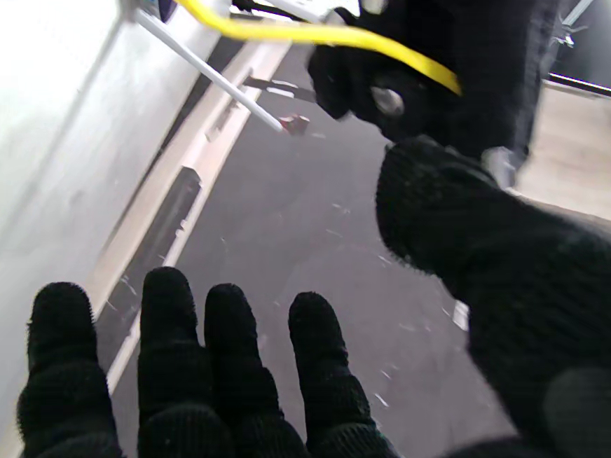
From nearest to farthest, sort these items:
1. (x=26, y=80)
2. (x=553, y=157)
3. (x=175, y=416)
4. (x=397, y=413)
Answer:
(x=175, y=416) < (x=26, y=80) < (x=397, y=413) < (x=553, y=157)

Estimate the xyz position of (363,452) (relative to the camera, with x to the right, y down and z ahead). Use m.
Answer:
(0.014, 0.056, 0.097)

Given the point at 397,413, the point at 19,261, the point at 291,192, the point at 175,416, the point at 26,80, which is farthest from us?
the point at 291,192

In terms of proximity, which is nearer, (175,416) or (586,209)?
(175,416)

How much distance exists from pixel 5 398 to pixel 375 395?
16.37 inches

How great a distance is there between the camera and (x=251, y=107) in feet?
1.526

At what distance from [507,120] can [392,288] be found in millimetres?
475

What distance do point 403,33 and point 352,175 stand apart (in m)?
0.533

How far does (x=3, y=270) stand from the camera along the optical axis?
300mm

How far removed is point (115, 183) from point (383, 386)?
440mm

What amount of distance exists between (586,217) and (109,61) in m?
0.848

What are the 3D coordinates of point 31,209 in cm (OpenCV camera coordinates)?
(-23.8, -1.7, 31.6)

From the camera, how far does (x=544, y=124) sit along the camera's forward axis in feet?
3.014

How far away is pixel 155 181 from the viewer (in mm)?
594

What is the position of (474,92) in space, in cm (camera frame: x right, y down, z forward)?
(5.9, -4.8, 13.8)

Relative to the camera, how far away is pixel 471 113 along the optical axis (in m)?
0.140

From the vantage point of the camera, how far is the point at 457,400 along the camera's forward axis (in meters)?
0.524

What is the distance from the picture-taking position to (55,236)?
0.366 m

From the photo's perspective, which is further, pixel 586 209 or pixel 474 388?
pixel 586 209

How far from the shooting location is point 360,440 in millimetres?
100

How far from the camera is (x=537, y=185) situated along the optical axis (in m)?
0.791

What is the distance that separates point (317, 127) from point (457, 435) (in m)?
0.556

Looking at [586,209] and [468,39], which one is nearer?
[468,39]
